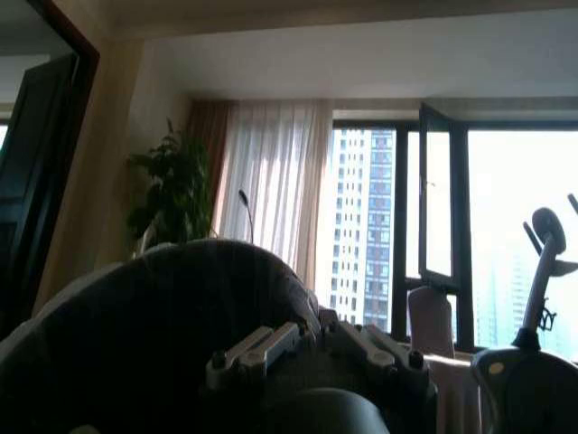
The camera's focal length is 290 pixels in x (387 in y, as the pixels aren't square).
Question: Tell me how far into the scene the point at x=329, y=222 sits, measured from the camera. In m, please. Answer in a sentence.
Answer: The picture puts the point at x=329, y=222 at a depth of 3.1 metres.

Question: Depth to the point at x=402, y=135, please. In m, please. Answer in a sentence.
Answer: In camera coordinates, the point at x=402, y=135 has a depth of 3.2 metres.

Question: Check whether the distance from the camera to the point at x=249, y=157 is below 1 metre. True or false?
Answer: false

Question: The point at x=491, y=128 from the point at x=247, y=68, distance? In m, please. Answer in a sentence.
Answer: The distance of the point at x=491, y=128 from the point at x=247, y=68 is about 2.5 metres.

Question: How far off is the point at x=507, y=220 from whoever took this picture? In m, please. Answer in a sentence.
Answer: The depth of the point at x=507, y=220 is 2.8 metres.

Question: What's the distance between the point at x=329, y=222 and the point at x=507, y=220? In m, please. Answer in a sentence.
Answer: The distance of the point at x=329, y=222 from the point at x=507, y=220 is about 1.7 metres.

